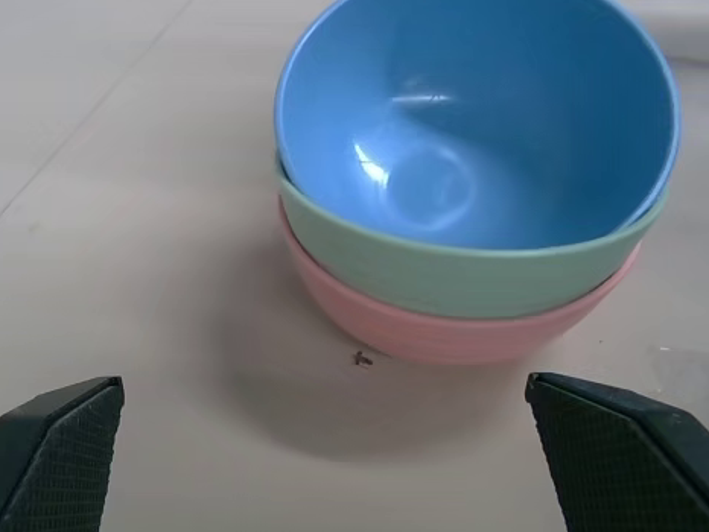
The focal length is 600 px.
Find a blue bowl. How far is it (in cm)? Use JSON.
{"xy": [458, 111], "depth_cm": 25.6}
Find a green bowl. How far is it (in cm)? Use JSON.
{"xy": [414, 275], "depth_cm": 17.6}
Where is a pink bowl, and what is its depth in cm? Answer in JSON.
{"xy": [411, 336], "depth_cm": 19.6}
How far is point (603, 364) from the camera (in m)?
0.226
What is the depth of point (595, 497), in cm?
8.2
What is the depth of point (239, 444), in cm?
21.9
